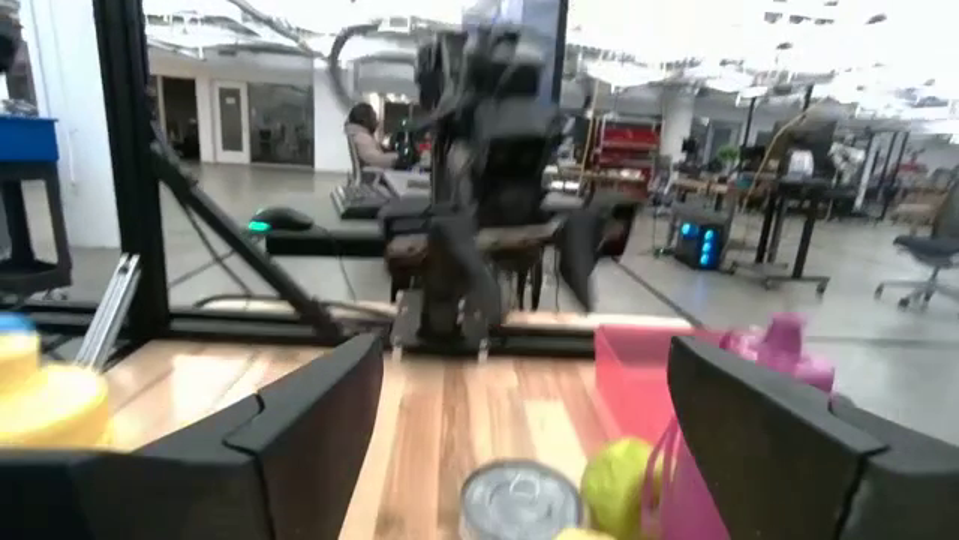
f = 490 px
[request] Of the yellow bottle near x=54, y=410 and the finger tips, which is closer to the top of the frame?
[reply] The finger tips.
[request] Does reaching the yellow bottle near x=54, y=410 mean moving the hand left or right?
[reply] Left.
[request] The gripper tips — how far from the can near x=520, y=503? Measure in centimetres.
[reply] 26.6 centimetres.
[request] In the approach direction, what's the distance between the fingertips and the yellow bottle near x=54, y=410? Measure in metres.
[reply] 0.026 metres.
